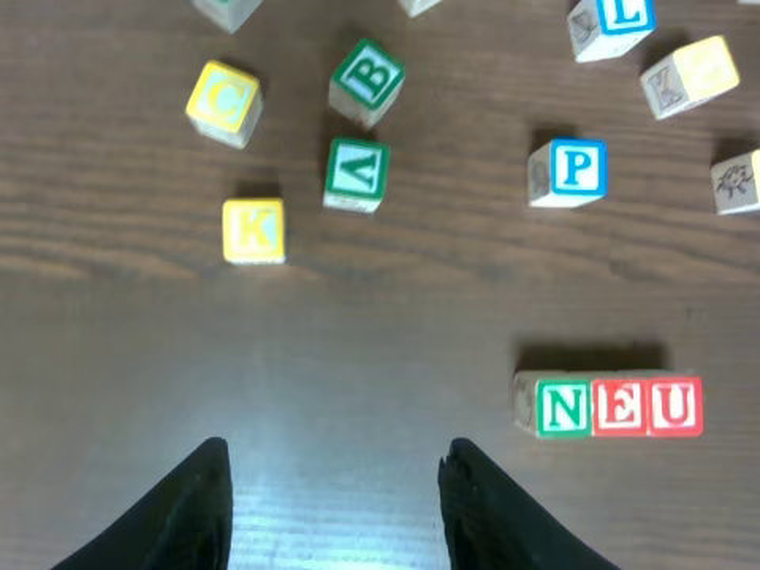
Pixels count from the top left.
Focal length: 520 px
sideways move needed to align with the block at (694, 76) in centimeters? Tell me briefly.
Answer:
Looks like 19.7 cm right.
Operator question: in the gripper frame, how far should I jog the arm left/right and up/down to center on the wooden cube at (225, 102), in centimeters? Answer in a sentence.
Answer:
It's 5.5 cm left and 4.1 cm up.
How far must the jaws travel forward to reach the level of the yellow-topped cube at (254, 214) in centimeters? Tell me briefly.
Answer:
18.2 cm or so.
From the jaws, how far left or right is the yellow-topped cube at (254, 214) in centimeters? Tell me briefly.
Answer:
Best guess: 4.0 cm left.
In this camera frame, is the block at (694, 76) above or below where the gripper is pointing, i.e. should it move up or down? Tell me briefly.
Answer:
Direction: up.
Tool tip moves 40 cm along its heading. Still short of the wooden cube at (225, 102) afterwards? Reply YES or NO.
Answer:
NO.
